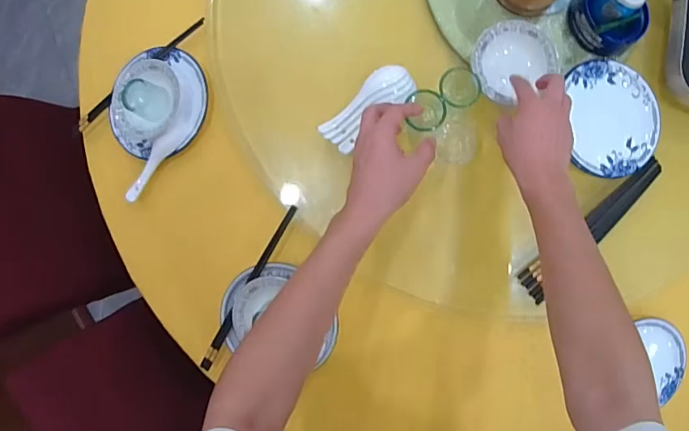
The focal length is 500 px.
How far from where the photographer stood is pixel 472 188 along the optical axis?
0.652m

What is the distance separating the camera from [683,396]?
63.6 centimetres

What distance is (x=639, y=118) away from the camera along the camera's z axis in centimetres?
58.6

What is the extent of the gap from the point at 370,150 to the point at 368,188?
0.043 metres

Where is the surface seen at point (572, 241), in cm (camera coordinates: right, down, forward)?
(20.2, 2.6, 41.5)

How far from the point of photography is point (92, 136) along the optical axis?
2.274 ft

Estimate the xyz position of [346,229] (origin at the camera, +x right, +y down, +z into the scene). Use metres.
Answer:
(0.002, 0.013, 0.472)

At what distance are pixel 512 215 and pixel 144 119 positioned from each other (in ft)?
1.728

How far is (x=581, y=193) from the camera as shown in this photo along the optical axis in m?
0.629

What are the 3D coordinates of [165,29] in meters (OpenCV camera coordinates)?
(-0.275, -0.265, 0.672)

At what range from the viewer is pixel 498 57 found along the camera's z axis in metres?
0.575

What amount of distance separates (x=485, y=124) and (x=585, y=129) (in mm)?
137

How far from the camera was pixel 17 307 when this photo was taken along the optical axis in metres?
0.655

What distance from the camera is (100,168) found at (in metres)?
0.698

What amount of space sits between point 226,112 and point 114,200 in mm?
220

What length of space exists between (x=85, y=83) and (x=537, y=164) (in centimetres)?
66.9

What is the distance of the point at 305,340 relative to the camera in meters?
0.434

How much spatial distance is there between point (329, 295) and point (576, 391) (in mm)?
232
